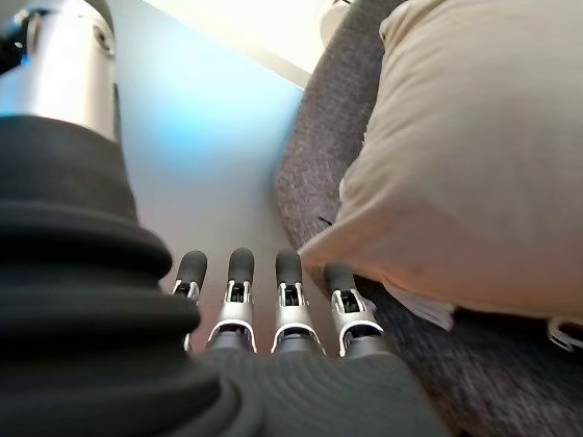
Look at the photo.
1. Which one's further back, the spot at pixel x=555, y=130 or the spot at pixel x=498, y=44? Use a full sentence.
Comparing the spot at pixel x=498, y=44 and the spot at pixel x=555, y=130, the more distant object is the spot at pixel x=498, y=44.
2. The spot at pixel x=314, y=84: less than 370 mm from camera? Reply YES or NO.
NO.
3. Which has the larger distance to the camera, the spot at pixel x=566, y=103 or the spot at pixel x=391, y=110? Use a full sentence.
Given the spot at pixel x=566, y=103 and the spot at pixel x=391, y=110, the farther one from the lens is the spot at pixel x=391, y=110.
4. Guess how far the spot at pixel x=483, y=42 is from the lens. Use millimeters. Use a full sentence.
The z-distance from the camera to the spot at pixel x=483, y=42 is 273 mm.
